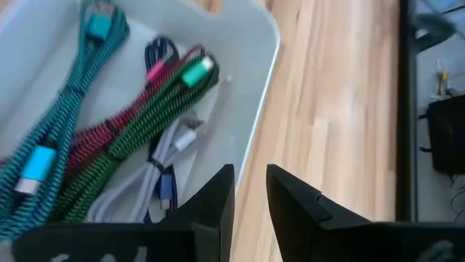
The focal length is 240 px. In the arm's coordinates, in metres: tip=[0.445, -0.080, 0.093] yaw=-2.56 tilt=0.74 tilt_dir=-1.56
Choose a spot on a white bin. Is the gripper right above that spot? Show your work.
White bin: at (236, 33)
Where the gripper would land: (193, 180)
Error right in the image: about 0.013 m
Error up in the image: about 0.107 m
Image right, in the arm's axes = (cos(yaw), sin(yaw)) = (cos(-2.56), sin(-2.56)) = (-0.836, -0.549)
Image up, in the arm's axes = (-sin(yaw), cos(yaw)) = (0.549, -0.836)
Move = error right * image right + error up * image up = 0.013 * (-0.836, -0.549) + 0.107 * (0.549, -0.836) = (0.048, -0.097) m
Goal = tip + move = (0.445, -0.080) + (0.048, -0.097) = (0.493, -0.177) m
Distance to move = sqrt(0.048^2 + (-0.097)^2) = 0.108 m
Lined up (within 0.02 m)? 0.108 >= 0.02, so no
